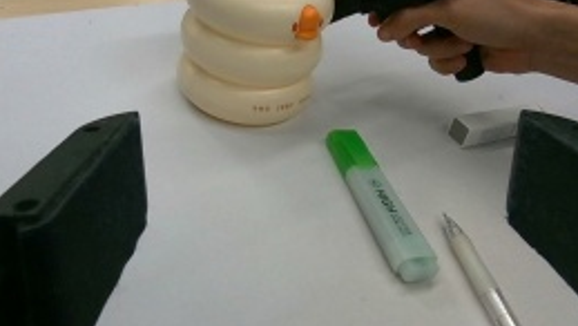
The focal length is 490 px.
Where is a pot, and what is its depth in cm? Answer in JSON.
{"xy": [251, 36], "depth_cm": 30.2}
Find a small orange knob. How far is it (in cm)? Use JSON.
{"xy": [304, 23], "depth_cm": 30.3}
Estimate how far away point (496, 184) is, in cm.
35.3
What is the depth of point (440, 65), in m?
0.377
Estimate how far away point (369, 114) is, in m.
0.398
